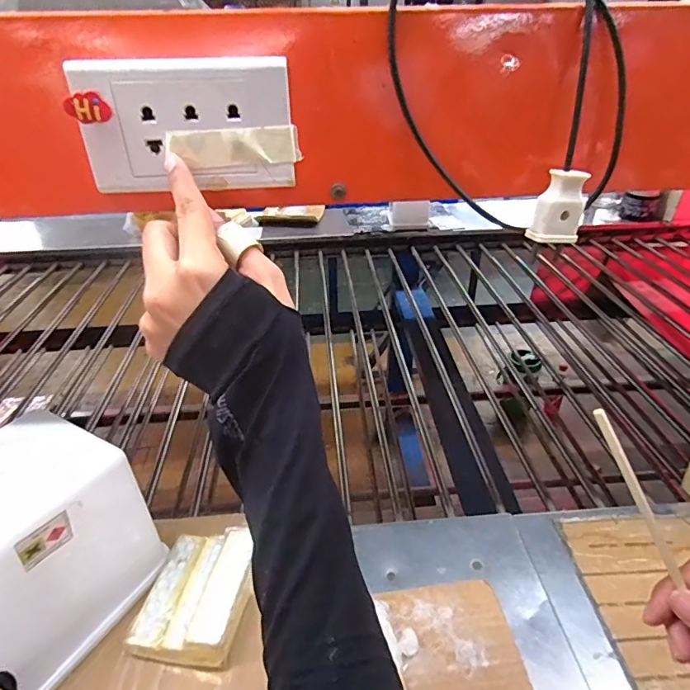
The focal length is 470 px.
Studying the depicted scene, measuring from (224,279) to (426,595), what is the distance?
376 millimetres

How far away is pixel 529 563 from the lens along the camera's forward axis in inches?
19.14

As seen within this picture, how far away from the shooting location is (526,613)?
1.438 feet

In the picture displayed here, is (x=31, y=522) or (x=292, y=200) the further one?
(x=31, y=522)

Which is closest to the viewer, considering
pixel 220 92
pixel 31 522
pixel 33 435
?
pixel 220 92

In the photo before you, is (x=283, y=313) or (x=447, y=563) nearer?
(x=283, y=313)

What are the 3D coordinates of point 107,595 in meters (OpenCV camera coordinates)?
(-0.206, 0.218, 0.407)

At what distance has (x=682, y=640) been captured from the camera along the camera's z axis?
0.270 m

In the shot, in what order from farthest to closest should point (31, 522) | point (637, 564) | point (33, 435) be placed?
point (637, 564)
point (33, 435)
point (31, 522)

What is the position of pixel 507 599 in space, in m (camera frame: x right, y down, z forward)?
(0.156, 0.244, 0.450)

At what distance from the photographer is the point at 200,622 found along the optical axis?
397mm

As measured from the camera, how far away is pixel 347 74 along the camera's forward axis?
27.4cm

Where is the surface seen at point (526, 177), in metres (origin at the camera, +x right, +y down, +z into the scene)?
(0.127, -0.118, 0.329)

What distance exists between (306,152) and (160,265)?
0.389 ft

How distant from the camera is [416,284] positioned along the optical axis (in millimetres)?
1267

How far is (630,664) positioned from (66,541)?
48.2cm

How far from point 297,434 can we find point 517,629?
1.094ft

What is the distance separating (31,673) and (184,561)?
135 millimetres

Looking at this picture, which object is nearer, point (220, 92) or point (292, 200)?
point (220, 92)

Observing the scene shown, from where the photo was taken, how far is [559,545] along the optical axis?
19.66 inches

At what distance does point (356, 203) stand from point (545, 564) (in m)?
0.415

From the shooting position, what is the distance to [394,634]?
0.413 metres

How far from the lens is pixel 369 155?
29.7 cm
